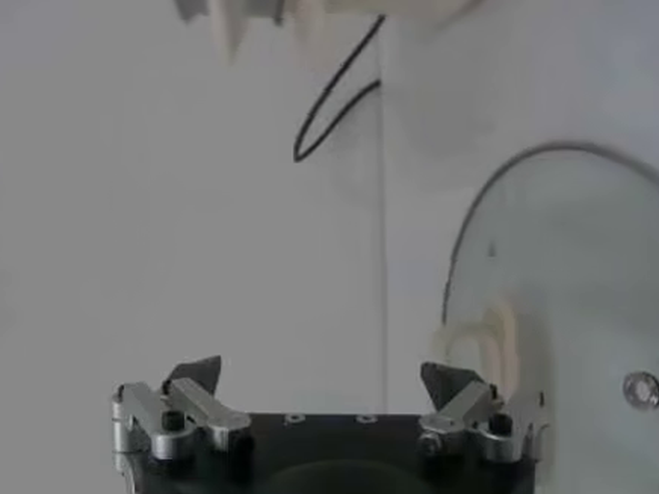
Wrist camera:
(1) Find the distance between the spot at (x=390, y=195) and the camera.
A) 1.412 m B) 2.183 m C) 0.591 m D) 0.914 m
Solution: C
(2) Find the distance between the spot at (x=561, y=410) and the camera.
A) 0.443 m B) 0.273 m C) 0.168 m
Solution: B
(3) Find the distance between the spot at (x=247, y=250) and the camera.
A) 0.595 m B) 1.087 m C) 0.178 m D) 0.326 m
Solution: A
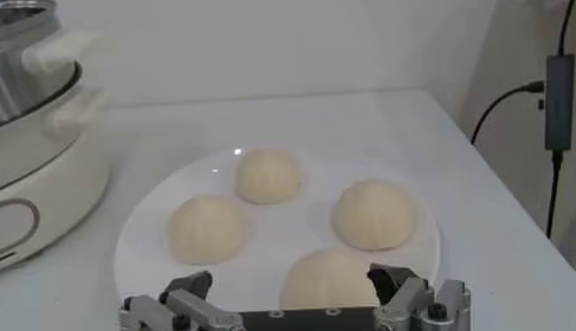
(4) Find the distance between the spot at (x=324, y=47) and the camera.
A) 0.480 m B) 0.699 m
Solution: B
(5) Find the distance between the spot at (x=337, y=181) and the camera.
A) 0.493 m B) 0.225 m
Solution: A
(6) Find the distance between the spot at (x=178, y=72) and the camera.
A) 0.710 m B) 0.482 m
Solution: A
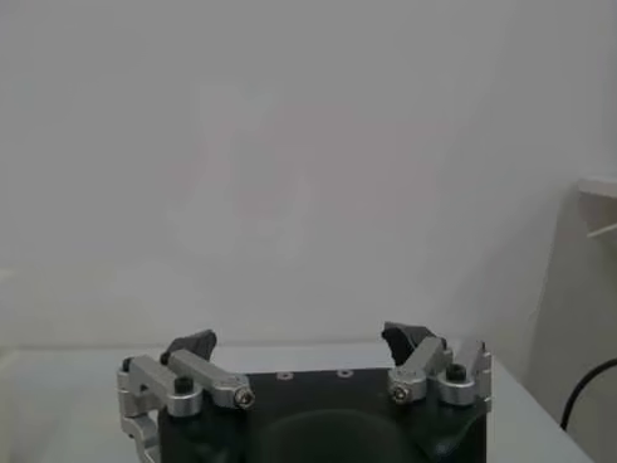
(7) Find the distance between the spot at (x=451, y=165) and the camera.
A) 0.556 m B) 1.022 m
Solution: A
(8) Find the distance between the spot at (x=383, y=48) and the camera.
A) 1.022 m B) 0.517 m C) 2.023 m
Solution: B
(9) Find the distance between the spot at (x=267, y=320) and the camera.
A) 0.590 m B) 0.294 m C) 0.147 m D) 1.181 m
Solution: A
